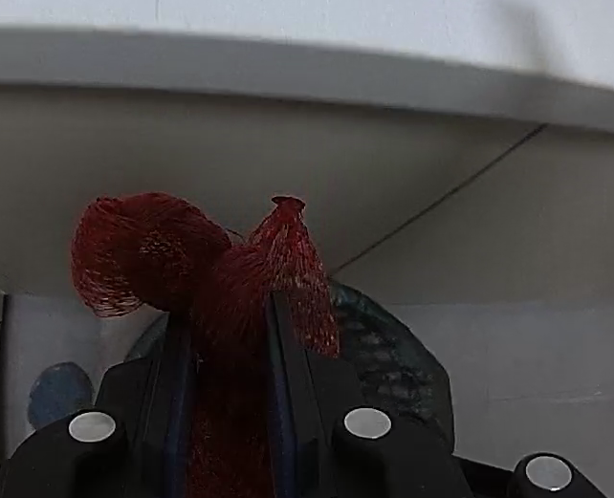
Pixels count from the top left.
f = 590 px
(1) Find the depth of point (x=510, y=184). (in centimetres)
Solution: The depth is 38.1 cm.
(2) Give an estimate of the distance between point (x=274, y=165) and point (x=47, y=329). (in centimetres)
Solution: I'd say 68.9 cm.
(3) Find the depth of point (x=556, y=357). (in centimetres)
Solution: The depth is 110.6 cm.
(4) Depth order question: does point (x=47, y=329) come after point (x=123, y=227) going away from the camera?
Solution: yes
(5) Would you say point (x=274, y=165) or point (x=567, y=378) is farther from the camera?
Solution: Point (x=567, y=378) is deeper.
(6) How far is point (x=557, y=117) from point (x=556, y=357)? (in centimetres)
Solution: Somewhere around 99.4 cm.
